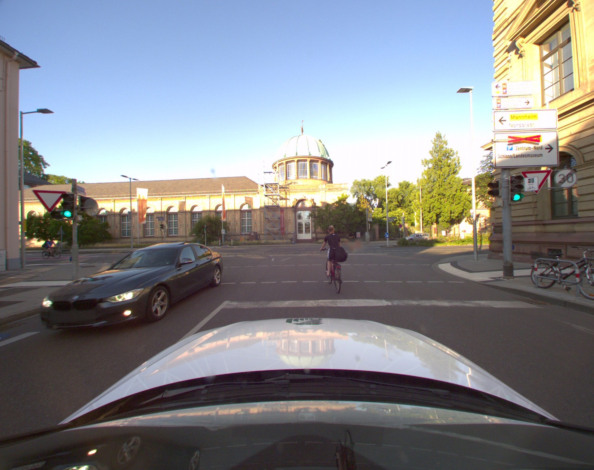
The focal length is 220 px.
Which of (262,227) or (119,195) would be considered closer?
(262,227)

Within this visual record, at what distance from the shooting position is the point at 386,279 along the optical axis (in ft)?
25.2

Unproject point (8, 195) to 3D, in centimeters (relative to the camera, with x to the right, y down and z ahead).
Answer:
(-1499, -191, 1139)

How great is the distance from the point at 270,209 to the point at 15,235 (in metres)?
30.8

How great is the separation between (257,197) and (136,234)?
989 inches

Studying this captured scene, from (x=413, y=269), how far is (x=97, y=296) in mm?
10502

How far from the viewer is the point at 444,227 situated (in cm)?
4245

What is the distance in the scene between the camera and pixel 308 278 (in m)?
7.82

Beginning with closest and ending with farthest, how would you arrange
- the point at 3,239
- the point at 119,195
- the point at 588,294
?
1. the point at 588,294
2. the point at 3,239
3. the point at 119,195

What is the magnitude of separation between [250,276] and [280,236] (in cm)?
3065

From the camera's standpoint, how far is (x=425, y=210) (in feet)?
134

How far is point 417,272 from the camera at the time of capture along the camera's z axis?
29.7ft

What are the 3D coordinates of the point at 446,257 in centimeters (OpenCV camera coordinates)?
(943, 150, 1447)

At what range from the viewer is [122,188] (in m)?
48.1

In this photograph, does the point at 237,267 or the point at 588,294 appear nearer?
the point at 588,294

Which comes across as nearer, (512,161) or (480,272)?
(512,161)

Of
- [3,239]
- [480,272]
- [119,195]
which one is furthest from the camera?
[119,195]

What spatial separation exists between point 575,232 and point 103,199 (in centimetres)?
6105

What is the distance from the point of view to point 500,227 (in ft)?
35.7

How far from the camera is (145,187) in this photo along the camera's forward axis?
47220 millimetres

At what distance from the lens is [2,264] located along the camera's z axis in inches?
429

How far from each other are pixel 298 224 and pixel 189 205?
70.5 ft

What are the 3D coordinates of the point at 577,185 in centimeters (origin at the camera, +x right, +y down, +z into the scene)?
(972, -169, 782)
